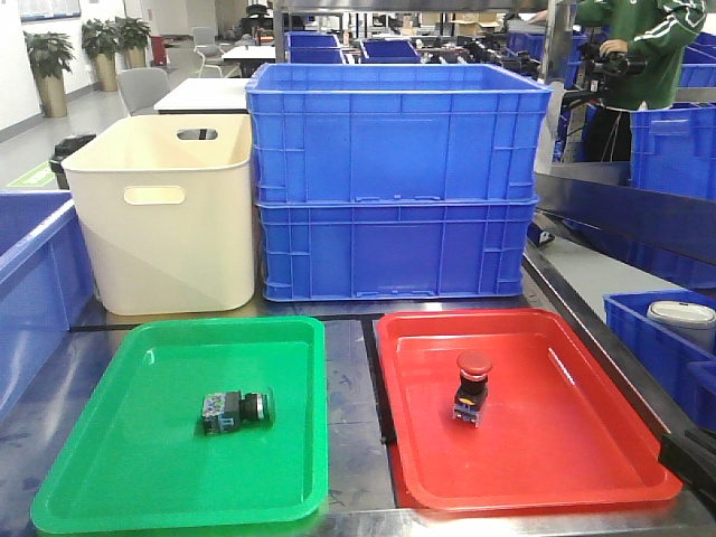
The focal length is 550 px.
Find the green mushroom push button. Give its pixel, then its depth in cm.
(220, 411), 60.7 cm
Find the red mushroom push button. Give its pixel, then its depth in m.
(473, 366), 0.597 m
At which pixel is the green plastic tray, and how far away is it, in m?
(141, 445), 0.593 m
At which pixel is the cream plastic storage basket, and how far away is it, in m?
(165, 209), 0.750 m
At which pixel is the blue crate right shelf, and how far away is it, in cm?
(672, 151), 96.1 cm
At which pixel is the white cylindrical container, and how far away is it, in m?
(695, 321), 1.151 m
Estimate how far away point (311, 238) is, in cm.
83.0
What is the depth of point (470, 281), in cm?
86.5
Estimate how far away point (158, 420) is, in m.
0.630
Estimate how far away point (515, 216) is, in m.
0.827
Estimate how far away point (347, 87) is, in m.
1.025
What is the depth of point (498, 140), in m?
0.779
